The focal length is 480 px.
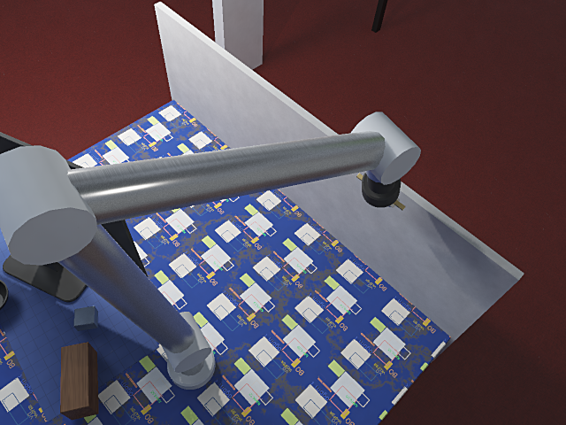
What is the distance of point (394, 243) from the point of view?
1090mm

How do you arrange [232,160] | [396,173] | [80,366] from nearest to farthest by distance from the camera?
[232,160] < [396,173] < [80,366]

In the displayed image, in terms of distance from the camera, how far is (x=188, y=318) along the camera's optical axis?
3.067ft

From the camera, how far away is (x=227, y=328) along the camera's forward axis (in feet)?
3.700

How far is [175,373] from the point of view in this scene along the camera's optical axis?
1.029 meters

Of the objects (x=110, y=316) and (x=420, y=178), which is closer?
(x=110, y=316)

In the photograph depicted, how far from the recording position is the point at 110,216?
0.484 m

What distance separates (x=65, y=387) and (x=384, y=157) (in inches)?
30.63

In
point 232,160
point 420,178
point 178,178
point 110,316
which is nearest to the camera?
point 178,178

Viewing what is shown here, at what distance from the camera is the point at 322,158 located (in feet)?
2.106

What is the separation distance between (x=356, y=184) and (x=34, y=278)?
810 mm

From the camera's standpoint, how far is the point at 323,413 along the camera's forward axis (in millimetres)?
1032

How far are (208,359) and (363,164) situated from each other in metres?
0.600

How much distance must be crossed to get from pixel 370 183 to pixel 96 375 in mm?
722

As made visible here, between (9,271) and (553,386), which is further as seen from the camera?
(553,386)

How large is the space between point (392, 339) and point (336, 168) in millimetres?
622

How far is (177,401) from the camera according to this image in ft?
3.380

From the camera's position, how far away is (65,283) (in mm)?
1156

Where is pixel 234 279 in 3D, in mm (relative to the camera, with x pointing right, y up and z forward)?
(-122, -169, 1199)

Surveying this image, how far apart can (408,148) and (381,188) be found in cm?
14.8

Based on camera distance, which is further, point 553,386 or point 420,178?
point 420,178

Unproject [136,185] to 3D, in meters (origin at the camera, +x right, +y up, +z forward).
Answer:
(-0.151, 0.028, 0.490)

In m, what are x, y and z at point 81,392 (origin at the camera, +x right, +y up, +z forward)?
(-0.406, -0.363, 0.959)
